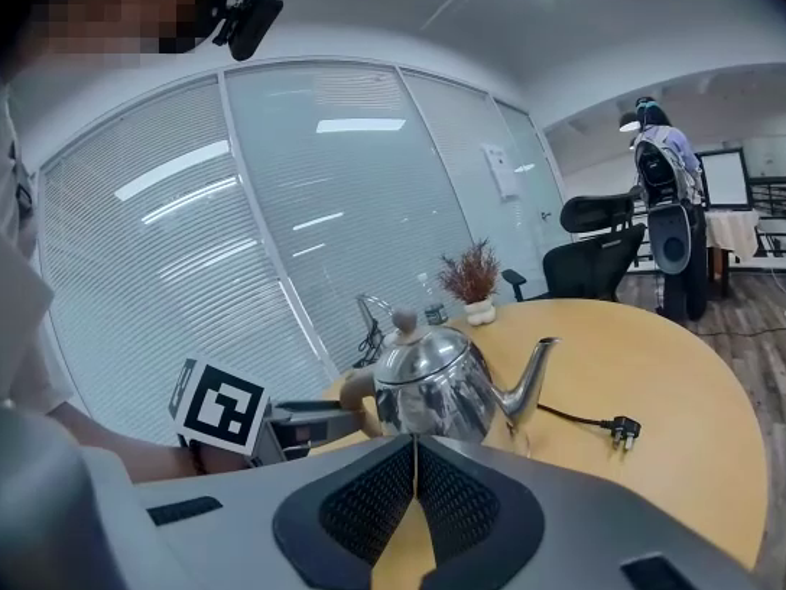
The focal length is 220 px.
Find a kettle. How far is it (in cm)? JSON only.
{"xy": [432, 385], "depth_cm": 16.5}
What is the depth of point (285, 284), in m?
0.765
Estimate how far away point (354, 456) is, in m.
0.083
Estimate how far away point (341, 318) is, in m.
0.891
